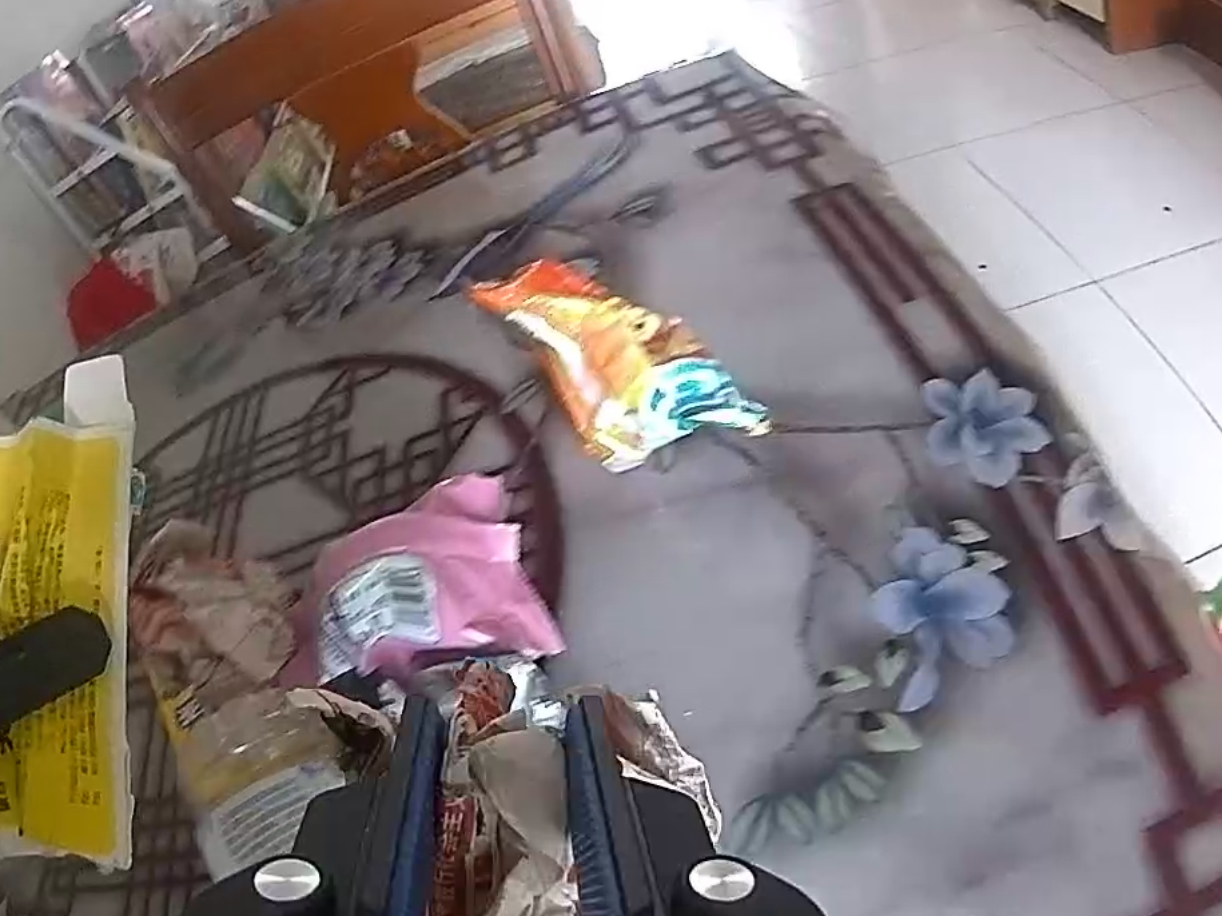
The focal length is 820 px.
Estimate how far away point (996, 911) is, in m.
0.203
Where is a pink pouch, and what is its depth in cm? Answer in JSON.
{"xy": [418, 580], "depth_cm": 29.3}
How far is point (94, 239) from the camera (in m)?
1.102
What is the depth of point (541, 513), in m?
0.388
